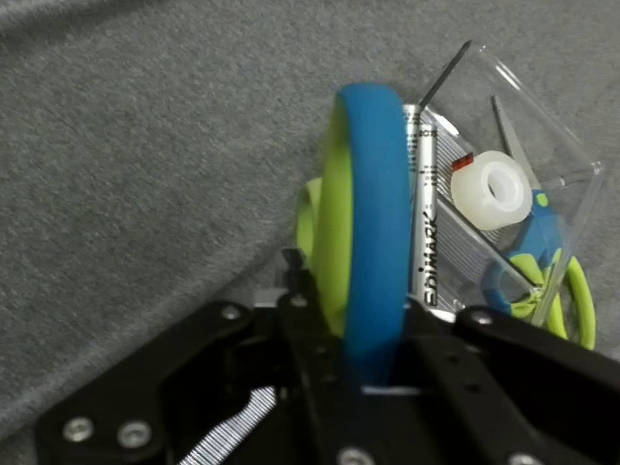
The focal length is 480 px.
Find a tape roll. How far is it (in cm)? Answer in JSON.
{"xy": [490, 190], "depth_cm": 33.0}
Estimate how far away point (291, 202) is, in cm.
29.0
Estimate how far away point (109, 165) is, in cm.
25.7
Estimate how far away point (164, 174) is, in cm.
26.6
